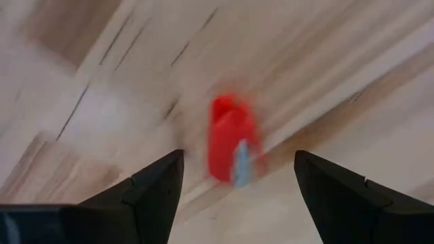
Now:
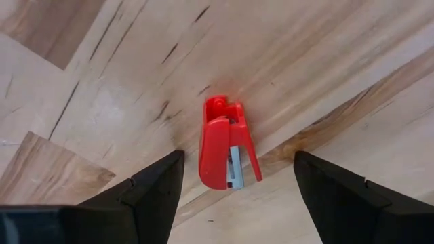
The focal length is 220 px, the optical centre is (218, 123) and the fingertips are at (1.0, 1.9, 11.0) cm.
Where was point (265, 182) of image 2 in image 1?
[267, 179]
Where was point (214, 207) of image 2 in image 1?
[217, 205]
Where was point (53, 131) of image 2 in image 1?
[62, 131]
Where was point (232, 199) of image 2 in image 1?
[235, 197]
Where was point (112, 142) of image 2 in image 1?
[119, 142]
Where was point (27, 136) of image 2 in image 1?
[36, 137]
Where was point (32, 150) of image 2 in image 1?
[41, 150]
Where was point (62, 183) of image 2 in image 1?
[69, 182]
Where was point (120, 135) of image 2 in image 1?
[127, 134]
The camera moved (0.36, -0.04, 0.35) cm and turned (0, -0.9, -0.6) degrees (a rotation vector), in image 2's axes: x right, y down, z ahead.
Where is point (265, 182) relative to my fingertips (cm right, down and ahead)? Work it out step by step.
Same point in image 1: (267, 179)
Lens distortion: small
With the camera's turn undone = (267, 179) rotated by (0, 0.9, 0.6) degrees = (270, 180)
Parallax in x = 270 - 265 = 5 px, too small to triangulate
Depth by eye ~ 11.2 cm
Right of the camera = (x - centre x) * depth / focal length = (265 - 218) * 11.2 / 220 = 2.4 cm
Down from the camera = (y - centre y) * depth / focal length = (182 - 123) * 11.2 / 220 = 3.0 cm
From the fingertips = (right, down, depth) - fingertips = (2.4, 3.0, 11.2) - (1.0, 1.9, 11.0) = (1.4, 1.1, 0.2) cm
Between the fingers? maybe
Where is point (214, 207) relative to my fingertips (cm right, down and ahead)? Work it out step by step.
Same point in image 1: (217, 205)
Lens distortion: small
With the camera's turn undone = (217, 205) rotated by (0, 0.9, 0.6) degrees = (220, 205)
Parallax in x = 220 - 214 = 6 px, too small to triangulate
Depth by eye ~ 12.7 cm
Right of the camera = (x - centre x) * depth / focal length = (214 - 218) * 12.7 / 220 = -0.2 cm
Down from the camera = (y - centre y) * depth / focal length = (207 - 123) * 12.7 / 220 = 4.8 cm
From the fingertips = (right, down, depth) - fingertips = (-0.2, 4.8, 12.7) - (1.0, 1.9, 11.0) = (-1.2, 2.9, 1.7) cm
Between the fingers? no
